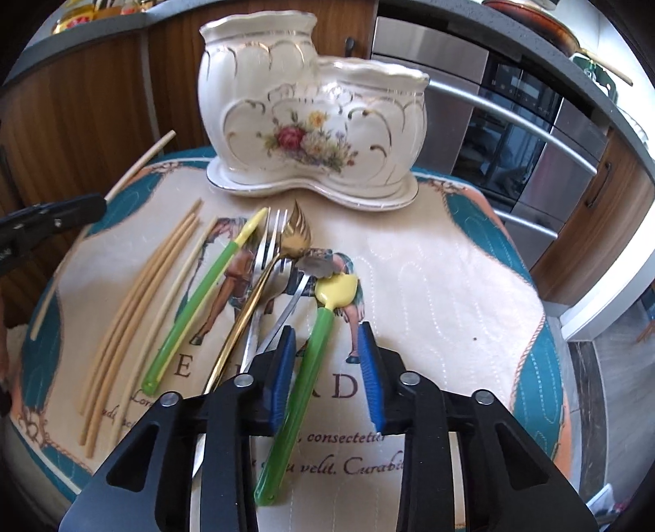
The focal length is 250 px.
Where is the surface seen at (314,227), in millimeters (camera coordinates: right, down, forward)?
(-10, -32, 186)

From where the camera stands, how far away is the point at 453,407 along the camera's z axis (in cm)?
6.8

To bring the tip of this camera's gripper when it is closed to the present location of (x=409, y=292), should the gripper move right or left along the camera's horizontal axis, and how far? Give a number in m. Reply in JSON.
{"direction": "right", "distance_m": 0.050}

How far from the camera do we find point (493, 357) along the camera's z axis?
124mm

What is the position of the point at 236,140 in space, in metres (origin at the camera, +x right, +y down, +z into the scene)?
(-0.062, -0.089, 0.149)

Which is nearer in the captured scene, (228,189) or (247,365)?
(247,365)

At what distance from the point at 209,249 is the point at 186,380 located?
0.093 meters

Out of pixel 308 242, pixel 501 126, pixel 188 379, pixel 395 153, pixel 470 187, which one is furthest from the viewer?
pixel 501 126

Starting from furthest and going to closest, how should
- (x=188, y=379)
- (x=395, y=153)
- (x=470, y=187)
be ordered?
(x=470, y=187) > (x=395, y=153) > (x=188, y=379)

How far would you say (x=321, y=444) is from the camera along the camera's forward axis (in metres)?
0.095

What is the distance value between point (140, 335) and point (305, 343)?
101 millimetres

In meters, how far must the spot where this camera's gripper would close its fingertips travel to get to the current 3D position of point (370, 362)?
0.041

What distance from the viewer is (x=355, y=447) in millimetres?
94

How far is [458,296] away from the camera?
15.4 centimetres

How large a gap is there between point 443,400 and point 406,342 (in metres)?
0.065

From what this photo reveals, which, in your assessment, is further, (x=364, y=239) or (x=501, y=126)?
(x=501, y=126)

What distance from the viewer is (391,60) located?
0.982ft

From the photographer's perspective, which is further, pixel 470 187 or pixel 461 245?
pixel 470 187

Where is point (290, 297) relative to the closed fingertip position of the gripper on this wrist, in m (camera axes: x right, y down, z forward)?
(-0.023, -0.021, 0.017)

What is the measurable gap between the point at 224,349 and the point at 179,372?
1.17 inches

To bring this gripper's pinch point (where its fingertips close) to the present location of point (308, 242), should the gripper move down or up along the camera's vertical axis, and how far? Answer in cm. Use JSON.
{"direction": "up", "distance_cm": 5.6}

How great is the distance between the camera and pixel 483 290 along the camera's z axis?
15.8cm

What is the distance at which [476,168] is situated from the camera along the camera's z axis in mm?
1235

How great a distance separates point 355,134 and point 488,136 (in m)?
1.477

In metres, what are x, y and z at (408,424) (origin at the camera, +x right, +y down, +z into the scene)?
(0.025, 0.047, 0.065)

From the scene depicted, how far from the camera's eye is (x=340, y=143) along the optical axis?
145mm

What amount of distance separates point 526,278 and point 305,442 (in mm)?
211
